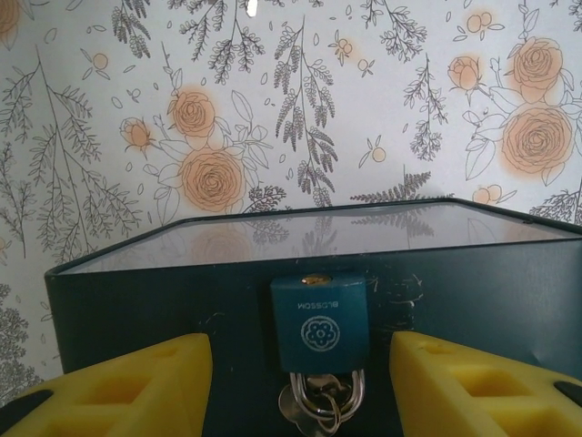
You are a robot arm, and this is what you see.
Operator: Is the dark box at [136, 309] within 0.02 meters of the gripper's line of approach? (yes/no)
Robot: no
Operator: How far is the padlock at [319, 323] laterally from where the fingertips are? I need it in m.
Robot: Close to 0.006 meters right.
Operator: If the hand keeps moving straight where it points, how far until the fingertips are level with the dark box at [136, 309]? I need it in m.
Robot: Around 0.011 meters forward.
